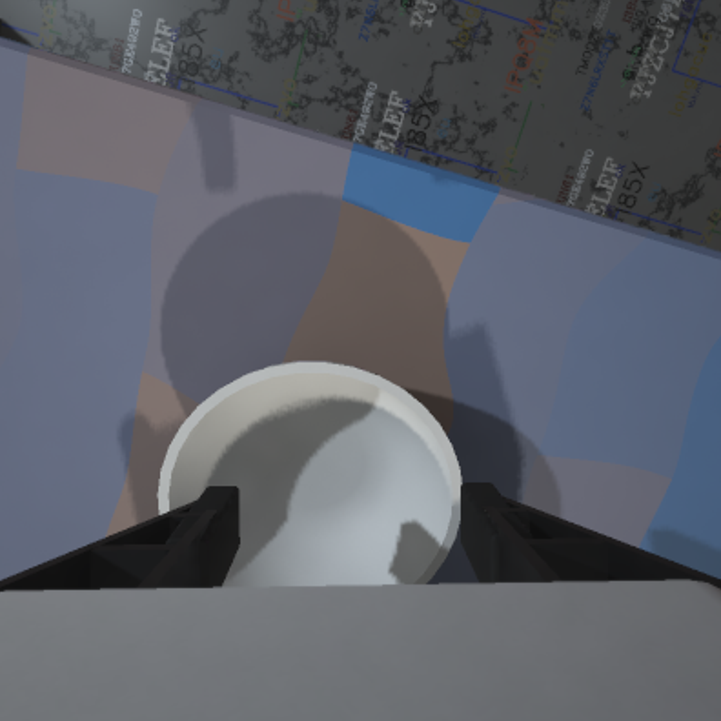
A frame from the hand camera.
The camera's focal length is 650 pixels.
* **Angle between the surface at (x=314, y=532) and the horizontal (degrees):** 27
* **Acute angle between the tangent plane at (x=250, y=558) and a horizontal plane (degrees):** 54
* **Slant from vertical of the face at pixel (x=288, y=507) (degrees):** 89
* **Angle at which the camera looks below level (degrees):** 69
